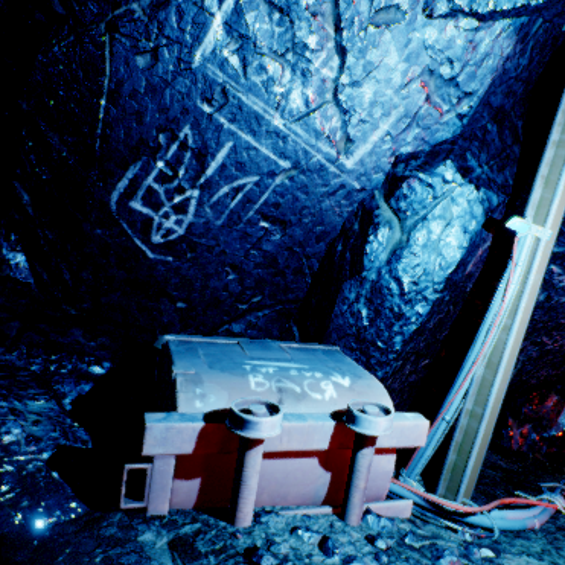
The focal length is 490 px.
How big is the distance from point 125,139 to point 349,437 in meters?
2.33

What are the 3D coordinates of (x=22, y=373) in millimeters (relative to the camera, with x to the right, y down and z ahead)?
(-1539, 553, 3121)

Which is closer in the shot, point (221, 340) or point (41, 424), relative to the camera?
point (41, 424)

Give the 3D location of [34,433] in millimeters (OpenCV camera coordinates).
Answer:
(-1285, 797, 2718)

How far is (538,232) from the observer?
2.98 m

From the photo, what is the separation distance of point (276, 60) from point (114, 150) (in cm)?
119

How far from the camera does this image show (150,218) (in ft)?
11.9

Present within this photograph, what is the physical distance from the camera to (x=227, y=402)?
2.69 metres

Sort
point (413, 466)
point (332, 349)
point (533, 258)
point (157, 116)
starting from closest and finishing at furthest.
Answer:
point (533, 258) < point (157, 116) < point (413, 466) < point (332, 349)

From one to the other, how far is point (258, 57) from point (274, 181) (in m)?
0.82

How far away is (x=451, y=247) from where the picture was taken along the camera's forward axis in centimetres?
350

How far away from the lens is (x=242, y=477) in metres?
2.44

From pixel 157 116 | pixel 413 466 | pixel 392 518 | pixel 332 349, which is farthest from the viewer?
pixel 332 349

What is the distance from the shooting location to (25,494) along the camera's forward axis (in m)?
2.43

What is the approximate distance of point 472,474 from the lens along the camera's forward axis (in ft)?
10.1

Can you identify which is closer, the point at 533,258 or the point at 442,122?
the point at 533,258

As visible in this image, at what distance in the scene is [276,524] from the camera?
2544mm

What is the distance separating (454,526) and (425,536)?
0.23 metres

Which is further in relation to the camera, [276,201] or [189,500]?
[276,201]

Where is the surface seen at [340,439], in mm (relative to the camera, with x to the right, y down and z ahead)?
(337, 883, 2696)

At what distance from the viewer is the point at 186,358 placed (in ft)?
10.2

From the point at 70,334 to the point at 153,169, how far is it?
1.34 m

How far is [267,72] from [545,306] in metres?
2.86
